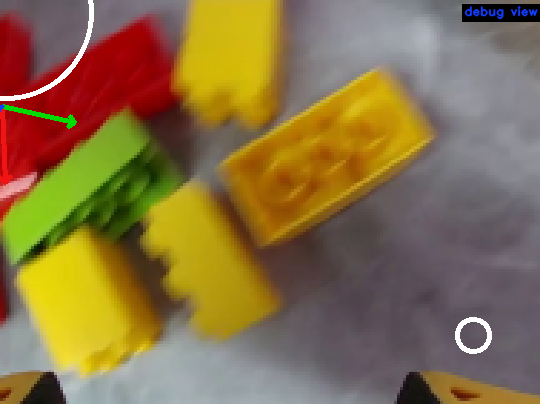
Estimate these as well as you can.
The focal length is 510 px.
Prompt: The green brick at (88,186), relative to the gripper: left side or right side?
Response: Left.

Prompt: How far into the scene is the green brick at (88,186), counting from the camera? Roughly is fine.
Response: Roughly 17 centimetres.

